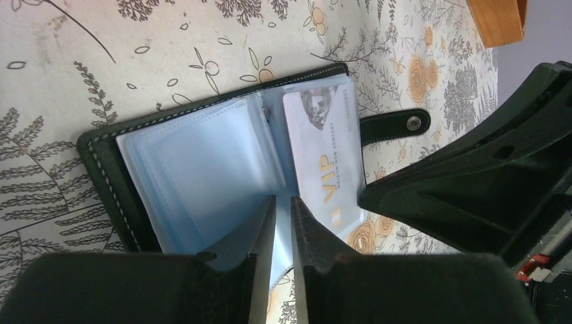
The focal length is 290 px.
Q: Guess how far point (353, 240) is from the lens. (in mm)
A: about 215 mm
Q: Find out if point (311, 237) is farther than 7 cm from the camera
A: yes
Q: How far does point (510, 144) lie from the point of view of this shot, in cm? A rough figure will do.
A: about 14 cm
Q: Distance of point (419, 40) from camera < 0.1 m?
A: no
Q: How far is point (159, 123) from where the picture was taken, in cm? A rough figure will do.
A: about 11 cm
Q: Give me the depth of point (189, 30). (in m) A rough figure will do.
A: about 0.12 m
